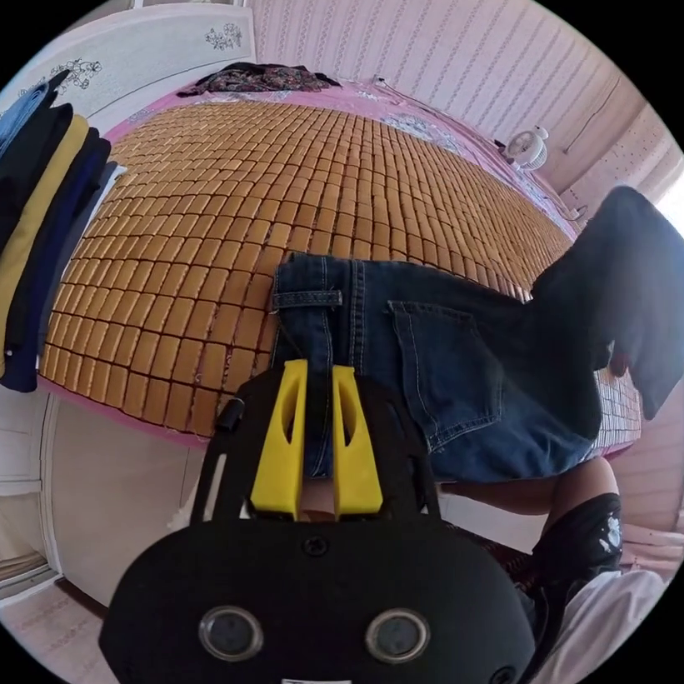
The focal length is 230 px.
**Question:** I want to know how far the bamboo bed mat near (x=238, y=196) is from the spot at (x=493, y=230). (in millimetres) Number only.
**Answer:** 581

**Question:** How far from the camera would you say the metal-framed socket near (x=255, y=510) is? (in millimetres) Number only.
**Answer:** not visible

